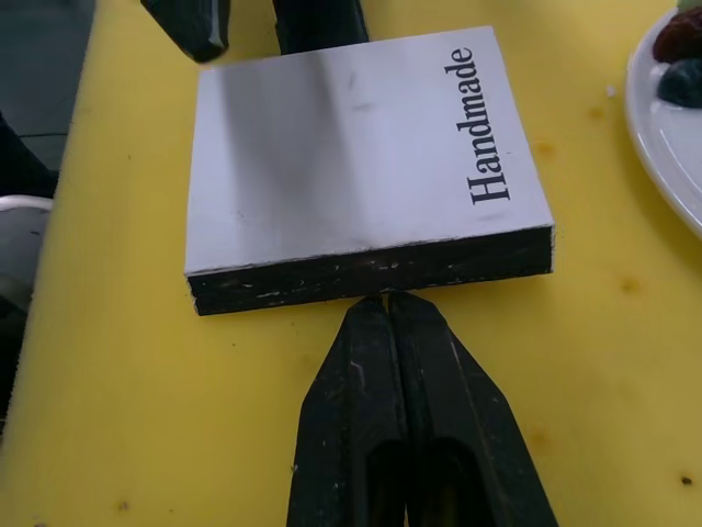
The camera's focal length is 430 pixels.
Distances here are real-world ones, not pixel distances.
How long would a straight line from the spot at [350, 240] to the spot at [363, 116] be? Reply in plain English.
It comes to 3.4 cm.
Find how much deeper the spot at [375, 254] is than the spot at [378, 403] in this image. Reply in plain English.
Estimated 3.1 cm.
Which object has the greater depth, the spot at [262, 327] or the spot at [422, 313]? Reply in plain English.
My answer is the spot at [262, 327].
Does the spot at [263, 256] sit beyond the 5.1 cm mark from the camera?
Yes.
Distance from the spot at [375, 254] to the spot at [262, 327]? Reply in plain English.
That's roughly 3.3 cm.
